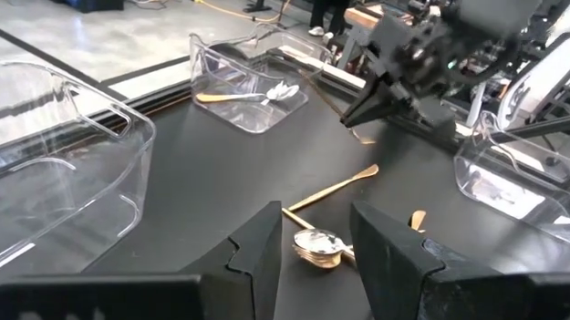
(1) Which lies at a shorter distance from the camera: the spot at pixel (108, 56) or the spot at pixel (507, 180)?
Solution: The spot at pixel (507, 180).
